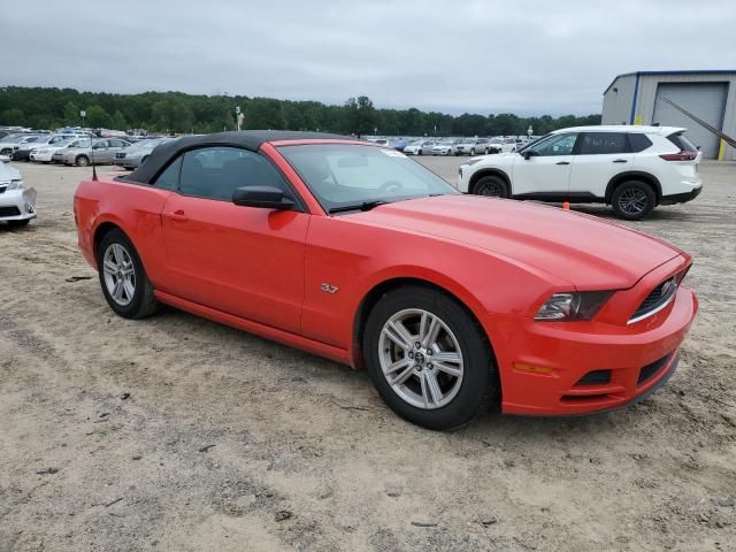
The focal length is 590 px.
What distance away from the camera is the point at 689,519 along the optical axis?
2430 mm

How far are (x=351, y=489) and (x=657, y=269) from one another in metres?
1.85

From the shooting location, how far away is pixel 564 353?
266 cm

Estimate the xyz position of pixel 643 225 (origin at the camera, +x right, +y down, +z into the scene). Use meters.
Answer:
(4.77, -0.87, 10.30)

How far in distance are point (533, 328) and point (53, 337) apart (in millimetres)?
3597

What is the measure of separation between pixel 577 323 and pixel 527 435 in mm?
739

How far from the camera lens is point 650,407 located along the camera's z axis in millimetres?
3396

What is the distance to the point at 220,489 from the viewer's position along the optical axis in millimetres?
2619

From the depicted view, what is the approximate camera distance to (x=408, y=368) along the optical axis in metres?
3.13

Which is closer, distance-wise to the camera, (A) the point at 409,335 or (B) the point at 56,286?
(A) the point at 409,335

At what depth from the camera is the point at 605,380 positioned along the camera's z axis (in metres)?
2.75

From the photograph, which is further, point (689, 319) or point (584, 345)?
point (689, 319)

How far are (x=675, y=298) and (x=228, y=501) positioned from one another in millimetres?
2572

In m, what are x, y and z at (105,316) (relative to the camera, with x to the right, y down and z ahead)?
(-2.19, 0.34, 4.95)

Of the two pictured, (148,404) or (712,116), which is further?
(712,116)

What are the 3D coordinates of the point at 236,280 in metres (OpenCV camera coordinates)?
(-0.85, 0.03, 3.83)

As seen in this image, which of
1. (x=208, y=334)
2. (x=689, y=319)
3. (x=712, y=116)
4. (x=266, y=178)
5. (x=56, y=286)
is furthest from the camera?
(x=712, y=116)

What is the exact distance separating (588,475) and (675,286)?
1.24 meters

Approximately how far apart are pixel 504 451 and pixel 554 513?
19.3 inches

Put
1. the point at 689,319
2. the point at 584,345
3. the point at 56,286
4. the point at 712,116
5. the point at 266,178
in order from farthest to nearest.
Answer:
the point at 712,116
the point at 56,286
the point at 266,178
the point at 689,319
the point at 584,345

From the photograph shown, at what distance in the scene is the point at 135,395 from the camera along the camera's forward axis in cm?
353

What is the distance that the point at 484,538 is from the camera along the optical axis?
91.1 inches

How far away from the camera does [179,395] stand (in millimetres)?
3531
